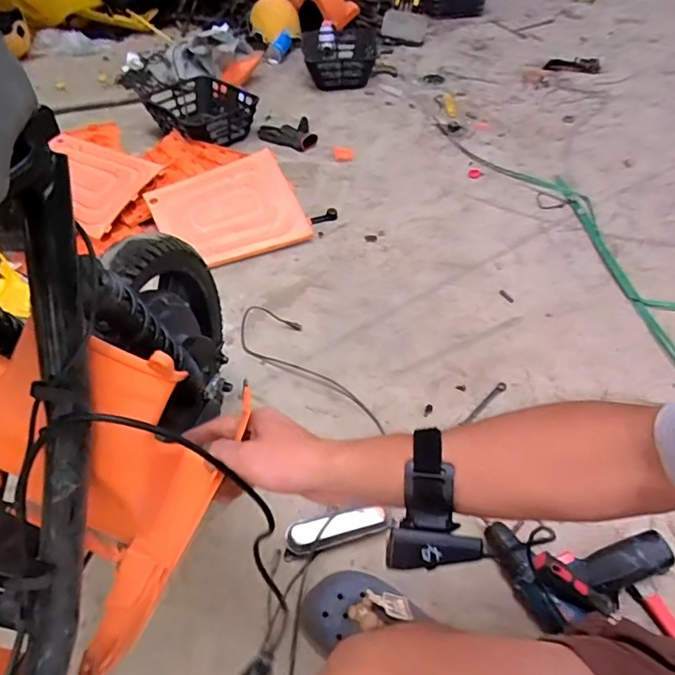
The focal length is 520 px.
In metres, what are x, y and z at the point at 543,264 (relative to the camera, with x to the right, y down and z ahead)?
(0.477, -0.170, 1.195)

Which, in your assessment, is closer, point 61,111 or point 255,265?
point 255,265

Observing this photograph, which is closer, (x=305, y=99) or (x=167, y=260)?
(x=167, y=260)

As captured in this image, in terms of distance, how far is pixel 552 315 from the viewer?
3.514 ft

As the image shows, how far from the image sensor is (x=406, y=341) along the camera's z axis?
1019mm

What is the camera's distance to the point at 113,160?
131.7 cm

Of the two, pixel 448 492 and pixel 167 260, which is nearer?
pixel 448 492

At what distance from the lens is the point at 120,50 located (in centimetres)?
215.9

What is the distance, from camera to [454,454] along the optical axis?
14.73 inches

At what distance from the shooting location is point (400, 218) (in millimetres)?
1328

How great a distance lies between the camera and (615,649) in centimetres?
30.2

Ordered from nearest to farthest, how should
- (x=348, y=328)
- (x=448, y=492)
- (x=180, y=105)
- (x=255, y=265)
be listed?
(x=448, y=492) < (x=348, y=328) < (x=255, y=265) < (x=180, y=105)

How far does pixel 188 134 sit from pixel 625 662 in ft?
5.039

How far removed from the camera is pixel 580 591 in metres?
0.626

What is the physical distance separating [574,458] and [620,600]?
48.7 centimetres

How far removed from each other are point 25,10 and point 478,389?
246.7cm

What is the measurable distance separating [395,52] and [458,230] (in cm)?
133.2

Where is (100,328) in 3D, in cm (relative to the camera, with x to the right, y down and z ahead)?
(-20.0, -0.8, 43.8)

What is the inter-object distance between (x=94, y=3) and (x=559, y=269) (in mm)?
2241

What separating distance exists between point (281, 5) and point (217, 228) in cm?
139.8

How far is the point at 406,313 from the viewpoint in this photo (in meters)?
1.072

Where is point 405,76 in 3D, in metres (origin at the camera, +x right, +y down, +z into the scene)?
(0.282, -1.076, 2.134)

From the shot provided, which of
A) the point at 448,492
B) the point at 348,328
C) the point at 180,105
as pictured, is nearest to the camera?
the point at 448,492
